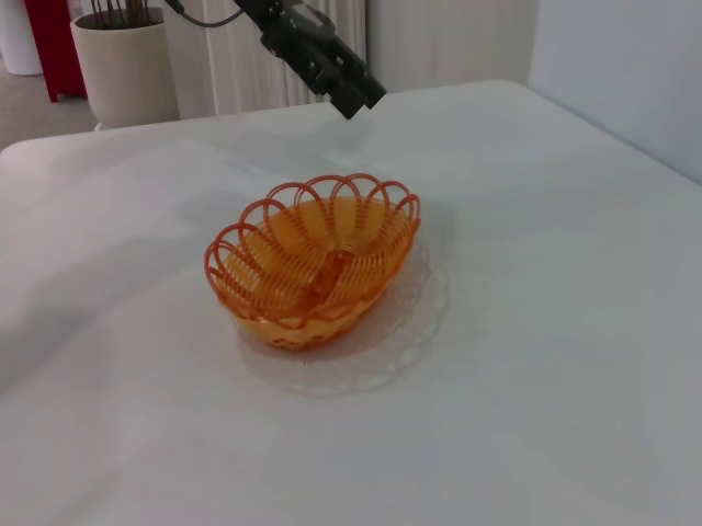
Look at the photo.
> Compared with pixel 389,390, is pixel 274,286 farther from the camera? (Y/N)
Y
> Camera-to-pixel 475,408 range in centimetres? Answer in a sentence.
The camera is separated from pixel 475,408 by 35.0 cm.
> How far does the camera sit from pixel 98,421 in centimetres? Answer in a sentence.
Looking through the camera, pixel 98,421 is about 35.0 cm away.
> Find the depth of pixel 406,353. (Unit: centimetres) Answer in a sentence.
Pixel 406,353 has a depth from the camera of 39.0 cm.
